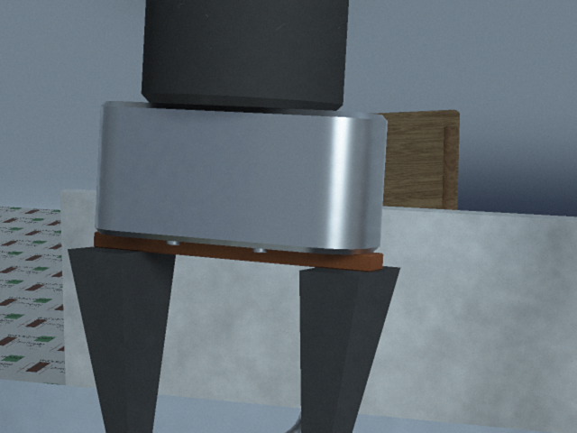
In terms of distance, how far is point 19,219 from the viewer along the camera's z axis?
592.5cm

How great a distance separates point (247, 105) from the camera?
18.51 inches

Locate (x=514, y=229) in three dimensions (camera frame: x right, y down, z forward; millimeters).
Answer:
(254, 15, 1554)

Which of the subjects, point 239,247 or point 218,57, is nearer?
point 218,57

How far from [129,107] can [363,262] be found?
10.1 cm

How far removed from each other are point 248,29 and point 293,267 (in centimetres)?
117.5

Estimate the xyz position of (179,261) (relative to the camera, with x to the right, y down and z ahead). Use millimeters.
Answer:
(-131, 54, 1673)

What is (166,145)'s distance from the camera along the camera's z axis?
492mm

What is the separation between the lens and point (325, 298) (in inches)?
18.53

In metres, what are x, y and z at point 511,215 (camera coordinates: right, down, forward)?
(0.252, -0.002, 1.560)

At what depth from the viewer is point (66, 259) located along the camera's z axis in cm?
171.4

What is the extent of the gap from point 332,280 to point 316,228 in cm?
1.8

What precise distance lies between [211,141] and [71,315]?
1274 mm

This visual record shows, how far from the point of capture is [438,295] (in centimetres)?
159.2

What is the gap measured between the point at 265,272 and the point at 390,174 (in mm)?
1049

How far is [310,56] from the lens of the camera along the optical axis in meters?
0.475

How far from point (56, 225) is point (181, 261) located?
13.810 feet

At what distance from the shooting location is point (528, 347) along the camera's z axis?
1.574 m

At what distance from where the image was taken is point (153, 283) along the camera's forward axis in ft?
1.720
